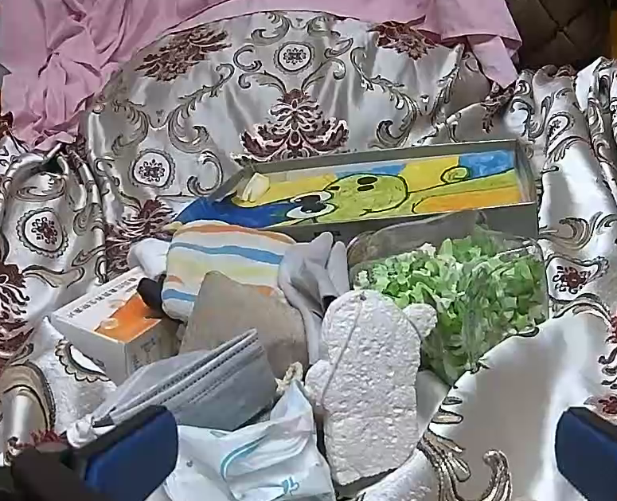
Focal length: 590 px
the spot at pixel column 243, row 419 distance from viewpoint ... 29 centimeters
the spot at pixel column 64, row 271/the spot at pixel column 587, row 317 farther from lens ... The spot at pixel column 64, row 271
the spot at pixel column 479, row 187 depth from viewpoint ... 63 centimeters
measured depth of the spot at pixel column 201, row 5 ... 114 centimeters
